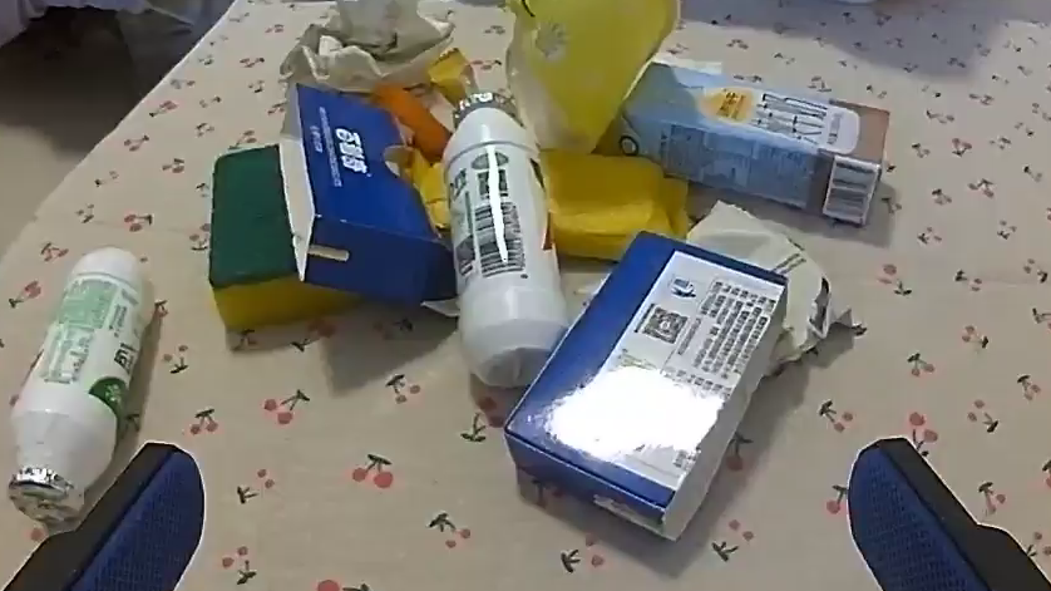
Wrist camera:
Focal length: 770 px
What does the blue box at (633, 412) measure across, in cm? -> 6.1
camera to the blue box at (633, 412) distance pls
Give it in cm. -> 22.1
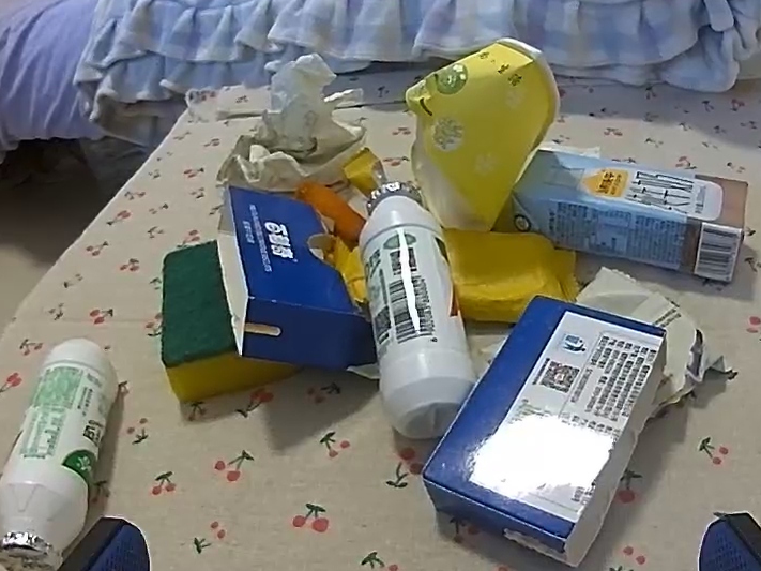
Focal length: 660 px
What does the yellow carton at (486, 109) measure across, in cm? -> 7.7
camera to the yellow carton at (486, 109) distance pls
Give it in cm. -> 28.1
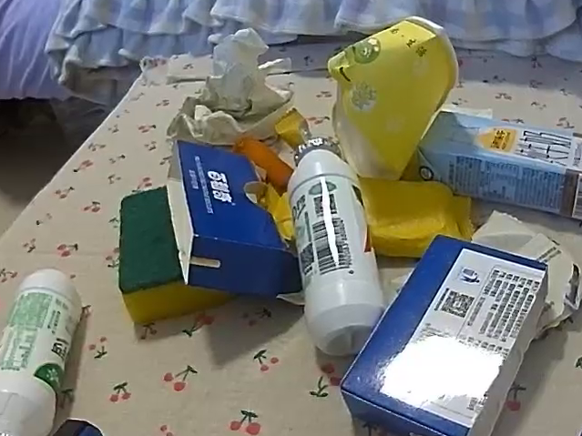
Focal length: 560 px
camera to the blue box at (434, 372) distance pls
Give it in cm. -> 21.4
